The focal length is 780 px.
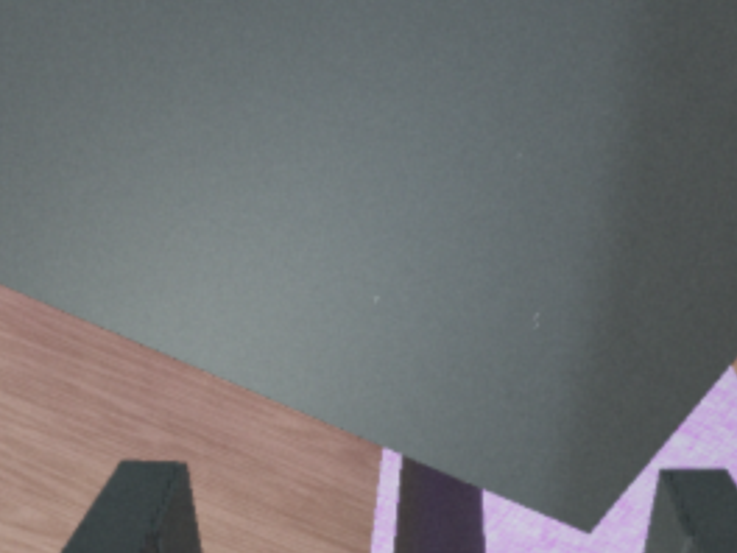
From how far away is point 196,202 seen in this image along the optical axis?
306 mm

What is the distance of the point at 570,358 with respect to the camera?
1.053ft

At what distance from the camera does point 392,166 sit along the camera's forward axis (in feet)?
0.957

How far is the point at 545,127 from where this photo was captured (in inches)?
11.01

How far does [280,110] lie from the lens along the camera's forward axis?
28.6 cm

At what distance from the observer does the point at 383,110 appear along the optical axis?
11.13 inches

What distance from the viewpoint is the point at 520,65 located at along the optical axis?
0.271 m

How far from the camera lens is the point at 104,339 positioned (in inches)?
33.04
